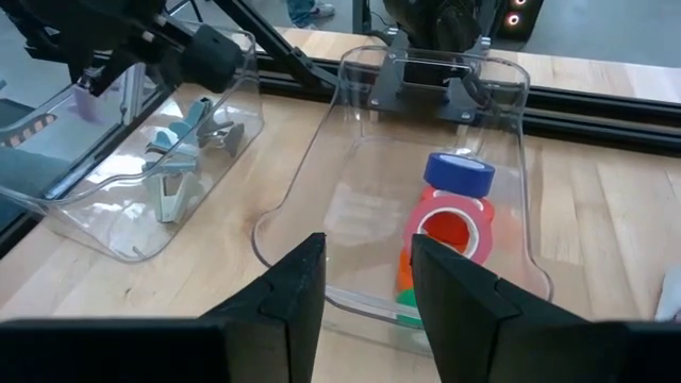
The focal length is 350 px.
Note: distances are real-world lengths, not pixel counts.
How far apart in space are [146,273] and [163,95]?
11.25 inches

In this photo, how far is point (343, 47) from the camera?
552 mm

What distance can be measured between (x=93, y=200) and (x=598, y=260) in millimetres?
422

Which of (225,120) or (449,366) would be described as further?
(225,120)

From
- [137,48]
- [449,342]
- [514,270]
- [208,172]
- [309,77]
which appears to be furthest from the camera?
[309,77]

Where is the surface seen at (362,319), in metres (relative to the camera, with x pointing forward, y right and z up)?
(0.274, 0.019, -0.103)

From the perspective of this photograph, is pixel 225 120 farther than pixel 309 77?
No

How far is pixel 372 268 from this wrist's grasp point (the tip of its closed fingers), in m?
0.201

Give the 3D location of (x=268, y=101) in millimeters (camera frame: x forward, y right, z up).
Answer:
(469, -95, 121)

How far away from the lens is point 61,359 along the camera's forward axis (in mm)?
33

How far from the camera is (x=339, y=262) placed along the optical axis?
1.010 ft

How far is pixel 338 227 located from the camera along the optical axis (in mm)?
332

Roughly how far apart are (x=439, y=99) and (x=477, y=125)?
53 millimetres

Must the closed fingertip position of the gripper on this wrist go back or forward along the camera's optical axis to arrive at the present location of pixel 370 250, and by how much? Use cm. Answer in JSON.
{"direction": "forward", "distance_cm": 20.5}

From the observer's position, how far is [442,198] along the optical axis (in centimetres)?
26.0

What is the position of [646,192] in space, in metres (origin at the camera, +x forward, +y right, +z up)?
(0.342, 0.308, -0.002)

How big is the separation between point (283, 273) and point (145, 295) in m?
0.278

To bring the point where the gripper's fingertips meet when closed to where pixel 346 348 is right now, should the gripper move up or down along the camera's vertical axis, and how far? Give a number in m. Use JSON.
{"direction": "down", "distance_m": 0.101}

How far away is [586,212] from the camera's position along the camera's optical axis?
0.330 m

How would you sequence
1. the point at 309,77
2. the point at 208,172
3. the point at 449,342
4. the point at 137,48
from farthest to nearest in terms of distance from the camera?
the point at 309,77, the point at 208,172, the point at 137,48, the point at 449,342

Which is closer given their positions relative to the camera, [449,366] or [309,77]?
[449,366]

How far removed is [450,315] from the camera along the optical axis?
0.078 meters

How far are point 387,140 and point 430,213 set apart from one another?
0.168 meters

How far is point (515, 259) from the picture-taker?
302 millimetres

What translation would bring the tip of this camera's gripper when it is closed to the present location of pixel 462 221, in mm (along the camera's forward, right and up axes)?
(149, 82, -5)

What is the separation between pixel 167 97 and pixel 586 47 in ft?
8.056

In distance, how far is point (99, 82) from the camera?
0.281m
